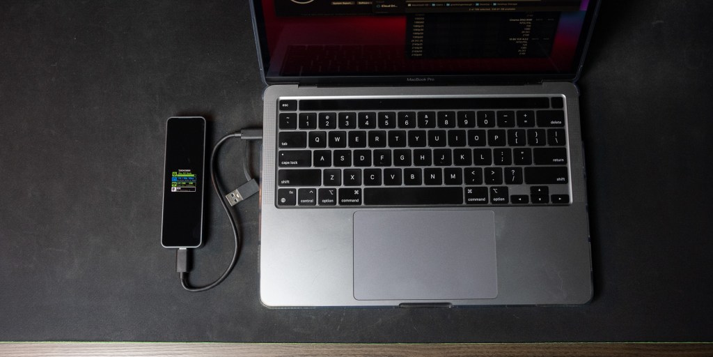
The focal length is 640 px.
the shift key at column 546, row 175 depth value = 60.1cm
the touch bar at column 421, row 103 range from camera = 61.8cm
the black keyboard key at column 412, row 196 depth from viewpoint = 60.0cm
measured distance the shift key at column 546, row 175 to the touch bar at column 421, row 103 = 13.6cm
the laptop keyboard at column 421, row 152 distance to camera = 60.8cm
the spot at column 632, row 281 range from camera = 60.1cm
viewer distance to the spot at column 25, row 19 = 66.6cm
the spot at column 342, row 100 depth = 61.8cm
